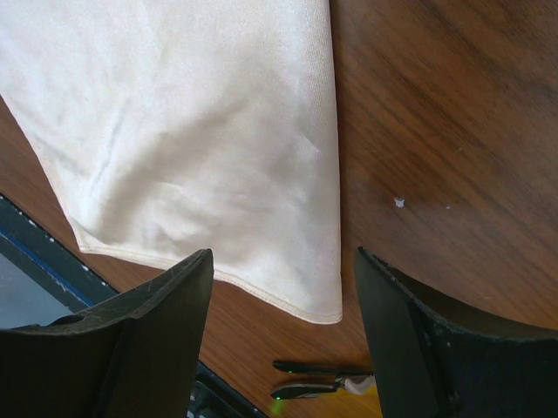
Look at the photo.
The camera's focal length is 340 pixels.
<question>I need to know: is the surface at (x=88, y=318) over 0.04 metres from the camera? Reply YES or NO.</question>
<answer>YES.</answer>
